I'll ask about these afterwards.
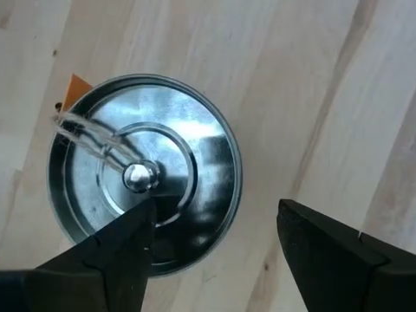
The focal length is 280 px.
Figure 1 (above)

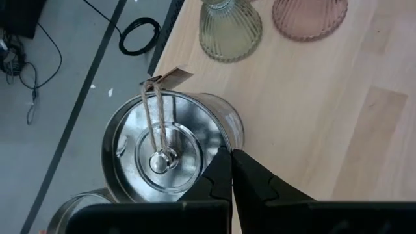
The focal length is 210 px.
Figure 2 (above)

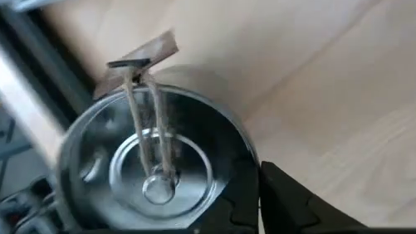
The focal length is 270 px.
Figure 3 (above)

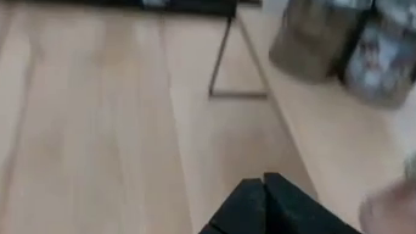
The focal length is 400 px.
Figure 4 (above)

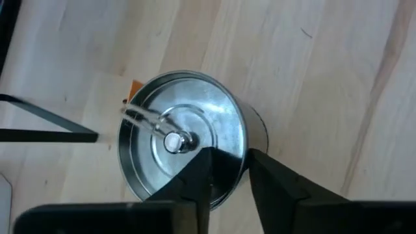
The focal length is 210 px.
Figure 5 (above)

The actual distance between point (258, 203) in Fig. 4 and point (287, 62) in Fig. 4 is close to 33.7 centimetres.
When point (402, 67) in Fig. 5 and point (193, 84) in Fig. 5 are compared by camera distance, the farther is point (402, 67) in Fig. 5.
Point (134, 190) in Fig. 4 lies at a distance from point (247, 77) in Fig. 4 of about 29.4 centimetres.
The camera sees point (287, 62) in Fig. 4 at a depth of 40.4 centimetres.
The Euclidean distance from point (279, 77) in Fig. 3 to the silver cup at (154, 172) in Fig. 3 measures 9.0 centimetres.
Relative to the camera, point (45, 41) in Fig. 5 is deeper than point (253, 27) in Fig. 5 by 9.1 centimetres.
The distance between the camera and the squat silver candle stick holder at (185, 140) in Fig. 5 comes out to 10.2 centimetres.
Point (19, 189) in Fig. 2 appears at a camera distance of 153.1 centimetres.
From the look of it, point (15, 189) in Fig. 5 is 26.9 centimetres from the camera.
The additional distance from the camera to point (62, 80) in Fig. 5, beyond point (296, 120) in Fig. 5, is 8.9 centimetres.
